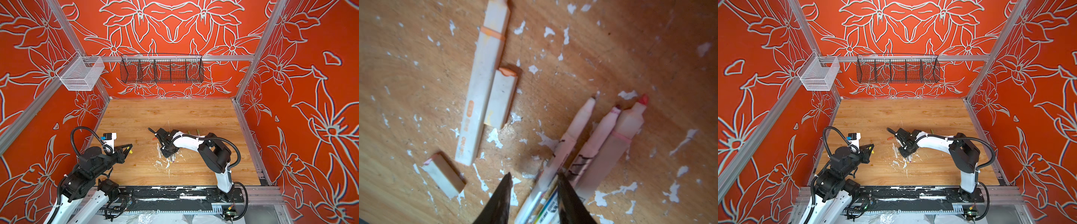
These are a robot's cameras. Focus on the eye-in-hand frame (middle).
Find the depth of the orange-banded marker located at x=483, y=87. No need to be exact.
Answer:
3 inches
Find the depth of pixel x=660, y=200. No need to be exact.
Answer:
4 inches
Find the depth of the pale cap located at x=501, y=98. No need to be exact.
Answer:
3 inches
Find the depth of pixel x=664, y=217. No need to be exact.
Answer:
4 inches
Find the depth of pixel x=440, y=203. No need to be exact.
Answer:
5 inches
Find the depth of pixel x=508, y=150. No need to be exact.
Answer:
4 inches
How much more remote from the camera is pixel x=446, y=198 than pixel x=532, y=200? No need to be exact.
Answer:
1 inch
Need depth of pixel x=532, y=205 from the camera. No need to be exact.
Answer:
4 inches
